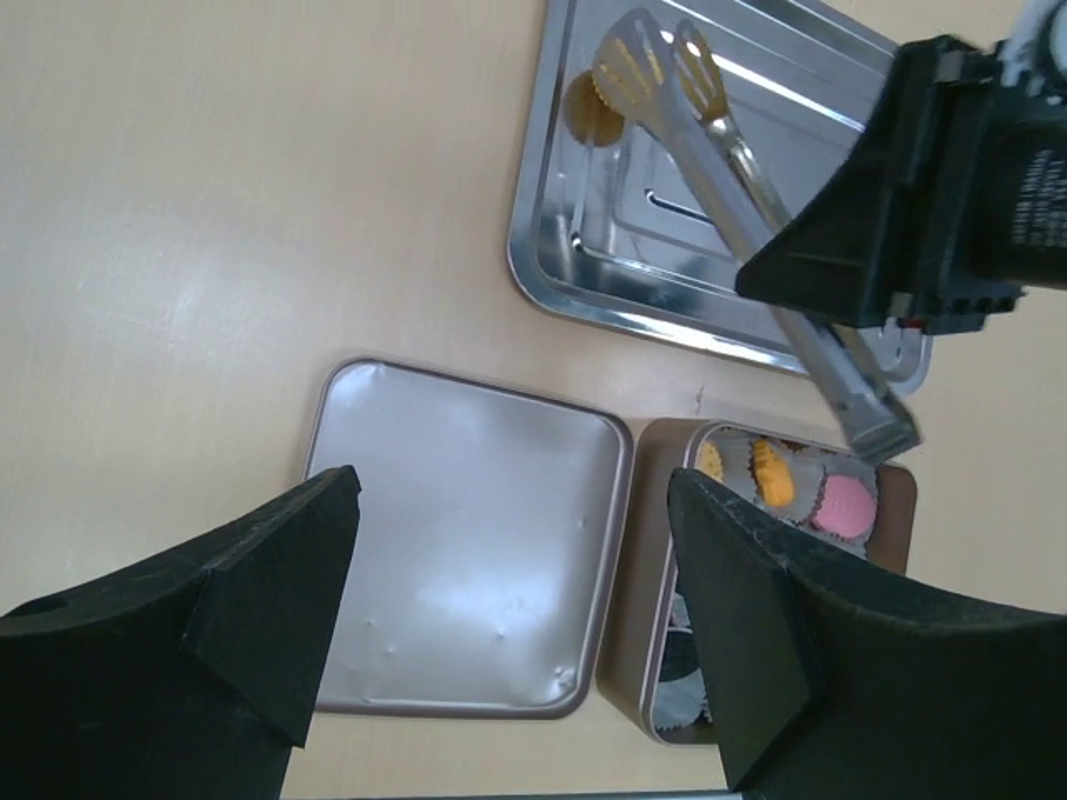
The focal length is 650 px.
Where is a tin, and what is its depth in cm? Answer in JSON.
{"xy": [642, 569], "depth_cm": 37.7}
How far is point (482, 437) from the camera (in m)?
0.37
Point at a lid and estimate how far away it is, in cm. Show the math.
Pixel: (452, 534)
Edge pixels: (432, 715), (482, 382)
Size in the image = √((482 − 432)² + (715 − 382)²) = 337 px
Physical size ≈ 18.7 cm
Distance = focal length × physical size / size in the image = 650 × 18.7 / 337 = 36.1 cm
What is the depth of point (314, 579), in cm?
12.0
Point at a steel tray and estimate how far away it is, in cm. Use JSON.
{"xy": [667, 269], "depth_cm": 41.4}
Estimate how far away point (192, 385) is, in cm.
31.1
